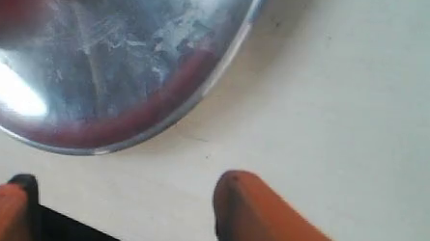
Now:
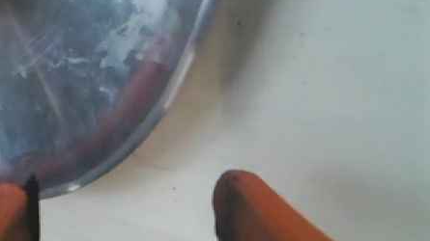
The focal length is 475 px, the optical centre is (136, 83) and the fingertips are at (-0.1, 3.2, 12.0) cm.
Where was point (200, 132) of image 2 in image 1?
[235, 111]
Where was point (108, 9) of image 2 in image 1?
[168, 3]
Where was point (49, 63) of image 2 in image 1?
[110, 43]
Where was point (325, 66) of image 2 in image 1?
[344, 65]
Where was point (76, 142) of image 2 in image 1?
[127, 110]
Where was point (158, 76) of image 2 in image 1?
[207, 62]
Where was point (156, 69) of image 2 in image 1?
[205, 56]
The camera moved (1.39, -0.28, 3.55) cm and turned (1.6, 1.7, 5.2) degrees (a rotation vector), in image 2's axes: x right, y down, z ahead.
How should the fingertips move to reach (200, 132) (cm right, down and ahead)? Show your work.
Same point in image 1: (235, 111)
Lens distortion: small
Without the rotation = (235, 111) rotated by (-1.6, -1.7, -5.2) degrees = (223, 116)
Parallax in x = 223 − 200 = 23 px
Pixels from centre = 223 − 136 = 87 px
Depth = (focal length × move right − pixels from centre × move ahead) / parallax = (475 × 1.39 − 87 × 3.55) / 23 = (660.25 − 308.85) / 23 = 351.4 / 23 = 15.3 cm
Right of the camera = (x − centre x) × depth / focal length = (200 − 136) × 15.3 / 475 = 2.1 cm
Down from the camera = (y − centre y) × depth / focal length = (132 − 83) × 15.3 / 475 = 1.6 cm
From the fingertips = (right, down, depth) − fingertips = (2.1, 1.6, 15.3) − (-0.1, 3.2, 12.0) = (2.2, -1.6, 3.3) cm
If I closed now, would that point be between the fingertips? no
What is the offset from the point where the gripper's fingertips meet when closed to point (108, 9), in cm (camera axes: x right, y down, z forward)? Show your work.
Same point in image 1: (168, 3)
Lens distortion: small
Without the rotation = (168, 3) rotated by (-1.6, -1.7, -5.2) degrees = (147, 15)
Parallax in x = 147 − 108 = 39 px
Pixels from centre = 147 − 136 = 11 px
Depth = (focal length × move right − pixels from centre × move ahead) / parallax = (475 × 1.39 − 11 × 3.55) / 39 = (660.25 − 39.05) / 39 = 621.2 / 39 = 15.9 cm
Right of the camera = (x − centre x) × depth / focal length = (108 − 136) × 15.9 / 475 = -0.9 cm
Down from the camera = (y − centre y) × depth / focal length = (9 − 83) × 15.9 / 475 = -2.5 cm
From the fingertips = (right, down, depth) − fingertips = (-0.9, -2.5, 15.9) − (-0.1, 3.2, 12.0) = (-0.8, -5.7, 3.9) cm
If I closed now, would that point be between the fingertips? no
